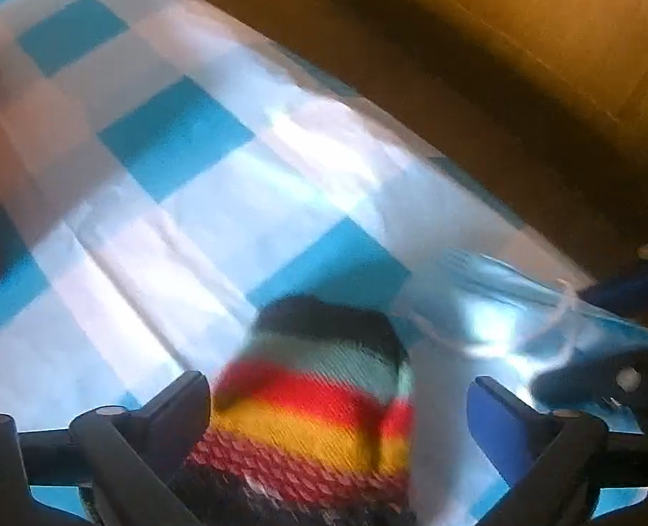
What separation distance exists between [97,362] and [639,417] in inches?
7.17

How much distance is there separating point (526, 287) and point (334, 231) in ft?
0.258

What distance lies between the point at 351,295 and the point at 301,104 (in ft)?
0.329

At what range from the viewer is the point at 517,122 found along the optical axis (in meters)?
0.585

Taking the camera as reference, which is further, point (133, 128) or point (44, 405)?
point (133, 128)

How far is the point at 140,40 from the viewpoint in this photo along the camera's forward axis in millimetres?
263

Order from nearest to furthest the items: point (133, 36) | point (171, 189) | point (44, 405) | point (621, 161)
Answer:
1. point (44, 405)
2. point (171, 189)
3. point (133, 36)
4. point (621, 161)

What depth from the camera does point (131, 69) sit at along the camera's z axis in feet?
0.828

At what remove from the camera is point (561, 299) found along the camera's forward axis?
176 millimetres

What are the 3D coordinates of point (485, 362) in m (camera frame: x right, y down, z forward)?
(0.060, 0.037, 0.190)

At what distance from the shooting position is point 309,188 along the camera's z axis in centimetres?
22.4

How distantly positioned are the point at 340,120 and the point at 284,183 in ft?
0.147

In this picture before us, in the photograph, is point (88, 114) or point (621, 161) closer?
point (88, 114)

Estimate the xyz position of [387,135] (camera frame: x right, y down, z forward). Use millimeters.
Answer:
(29, -59, 243)

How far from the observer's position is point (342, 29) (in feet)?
2.272

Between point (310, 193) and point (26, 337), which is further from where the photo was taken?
point (310, 193)

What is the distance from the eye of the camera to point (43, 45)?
261 mm

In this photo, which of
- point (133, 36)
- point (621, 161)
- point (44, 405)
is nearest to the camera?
point (44, 405)

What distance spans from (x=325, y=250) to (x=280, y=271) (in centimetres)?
2.0

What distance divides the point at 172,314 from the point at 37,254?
0.067 meters

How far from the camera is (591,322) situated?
16.7cm

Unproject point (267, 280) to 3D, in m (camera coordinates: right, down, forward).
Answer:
(-0.021, 0.007, 0.202)

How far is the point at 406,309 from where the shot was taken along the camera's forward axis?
20.1cm
